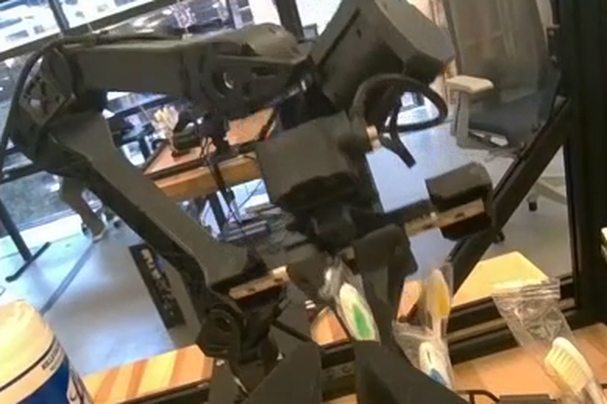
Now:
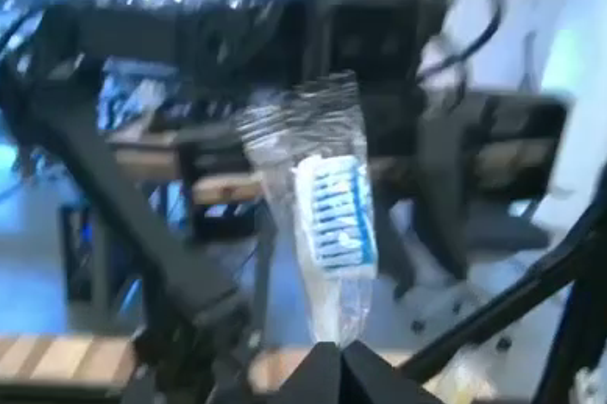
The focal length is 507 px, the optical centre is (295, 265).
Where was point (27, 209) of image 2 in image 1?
[107, 262]
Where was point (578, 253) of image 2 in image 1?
[553, 119]
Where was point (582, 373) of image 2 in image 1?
[606, 231]
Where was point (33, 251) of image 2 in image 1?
[125, 296]
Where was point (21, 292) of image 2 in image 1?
[128, 334]
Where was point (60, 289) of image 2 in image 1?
[157, 321]
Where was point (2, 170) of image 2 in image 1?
[75, 236]
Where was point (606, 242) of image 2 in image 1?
[577, 99]
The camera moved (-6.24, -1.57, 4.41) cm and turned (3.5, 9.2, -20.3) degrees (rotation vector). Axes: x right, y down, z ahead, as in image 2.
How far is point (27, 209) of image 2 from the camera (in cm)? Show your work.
Match in image 1: (107, 262)
Lens distortion: small
Corrected for the turn = (107, 262) rotated by (-3.5, -9.2, 20.3) degrees = (18, 208)
Shift in x = 18 - 27 = -9 px, too small to triangulate
Depth by eye ≈ 351.0 cm
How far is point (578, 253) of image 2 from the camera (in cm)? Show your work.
Match in image 1: (553, 119)
Lens distortion: small
Corrected for the turn = (553, 119) rotated by (-3.5, -9.2, 20.3) degrees = (483, 237)
Shift in x = 483 - 578 = -95 px
Pixels from centre = 483 - 295 = 188 px
Depth = (focal length × move right - pixels from centre × move ahead) / shift = (507 × (-6.24) - 188 × 4.41) / (-95) = (-3163.68 - 829.08) / (-95) = -3992.76 / (-95) = 42.0 cm
